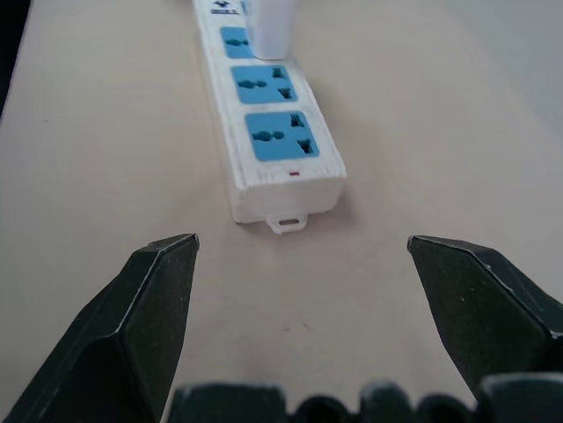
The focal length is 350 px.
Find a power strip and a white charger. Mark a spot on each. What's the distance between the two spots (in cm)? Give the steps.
Power strip: at (284, 165), depth ≈ 17.8 cm
White charger: at (268, 17), depth ≈ 19.9 cm
Difference in the image plane ≈ 8.8 cm
Depth difference = 19.9 - 17.8 = 2.1 cm
Straight-line distance = sqrt(difference in the image plane^2 + depth difference^2) = sqrt(8.8^2 + 2.1^2) = 9.0 cm
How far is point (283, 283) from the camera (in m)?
0.182
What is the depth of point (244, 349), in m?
0.156
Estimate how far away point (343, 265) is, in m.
0.195
